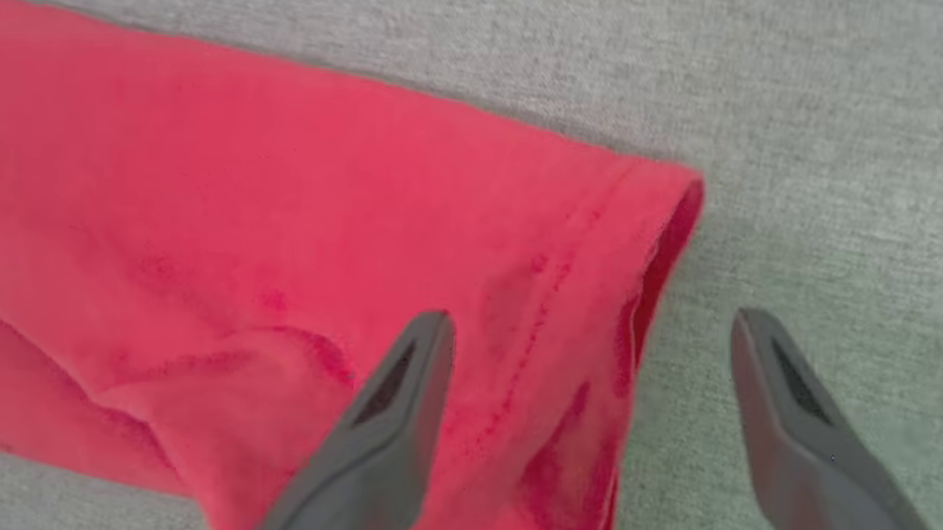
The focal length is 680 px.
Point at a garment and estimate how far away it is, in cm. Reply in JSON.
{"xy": [97, 242], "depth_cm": 16.7}
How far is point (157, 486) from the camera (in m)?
0.170
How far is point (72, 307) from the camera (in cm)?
16.6
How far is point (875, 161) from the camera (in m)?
0.146
